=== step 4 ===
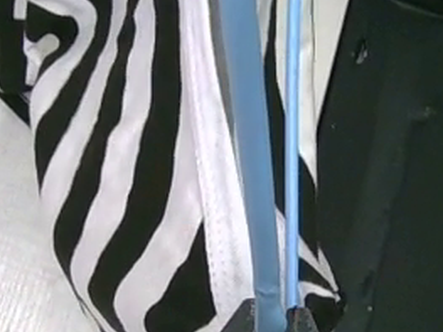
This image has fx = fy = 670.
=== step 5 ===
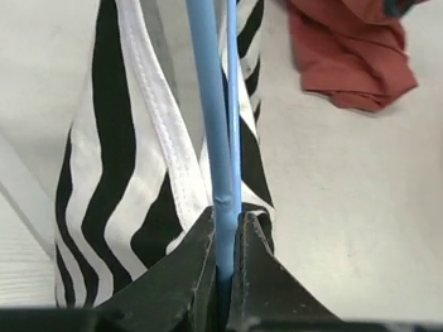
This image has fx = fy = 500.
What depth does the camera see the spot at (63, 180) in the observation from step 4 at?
The camera is 26.1 cm from the spot at (63, 180) in the observation from step 4.

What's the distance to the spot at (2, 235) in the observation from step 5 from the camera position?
It's 48.1 cm away.

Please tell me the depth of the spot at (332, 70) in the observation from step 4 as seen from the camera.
Somewhere near 47.7 cm.

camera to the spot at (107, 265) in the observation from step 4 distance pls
Looks like 21.6 cm.

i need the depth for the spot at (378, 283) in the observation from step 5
Around 59.2 cm.

